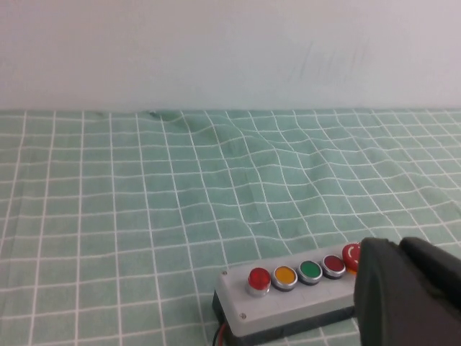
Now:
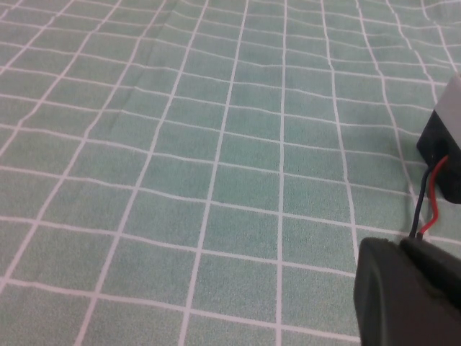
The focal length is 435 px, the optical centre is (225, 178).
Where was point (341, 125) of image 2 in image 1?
[161, 301]
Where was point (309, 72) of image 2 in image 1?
[136, 252]
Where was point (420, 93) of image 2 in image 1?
[214, 251]
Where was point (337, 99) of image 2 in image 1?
[158, 275]
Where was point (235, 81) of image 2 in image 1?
[80, 280]
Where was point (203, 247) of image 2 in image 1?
out of view
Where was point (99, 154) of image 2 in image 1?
out of view
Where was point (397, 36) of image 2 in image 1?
[200, 187]
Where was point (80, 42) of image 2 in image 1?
out of view
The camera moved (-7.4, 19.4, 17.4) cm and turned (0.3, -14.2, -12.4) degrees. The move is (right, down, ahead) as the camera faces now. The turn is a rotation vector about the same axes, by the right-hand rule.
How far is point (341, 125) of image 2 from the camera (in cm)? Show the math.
In image 1: (161, 301)
Lens distortion: small
Corrected for the turn = (161, 301) rotated by (-0.3, 14.2, 12.4) degrees = (244, 297)
Disparity in y = 297 − 125 = 172 px
Pixels from centre = 297 − 178 = 119 px
Depth = (focal length × move down − pixels from centre × move ahead) ÷ disparity = (435 × 19.4 − 119 × 17.4) ÷ 172 = (8439 − 2070.6) ÷ 172 = 6368.4 ÷ 172 = 37.0 cm
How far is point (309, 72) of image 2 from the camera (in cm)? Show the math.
In image 1: (136, 252)
Lens distortion: small
Corrected for the turn = (136, 252) rotated by (-0.3, 14.2, 12.4) degrees = (231, 244)
Disparity in y = 244 − 72 = 172 px
Pixels from centre = 244 − 178 = 66 px
Depth = (focal length × move down − pixels from centre × move ahead) ÷ disparity = (435 × 19.4 − 66 × 17.4) ÷ 172 = (8439 − 1148.4) ÷ 172 = 7290.6 ÷ 172 = 42.4 cm
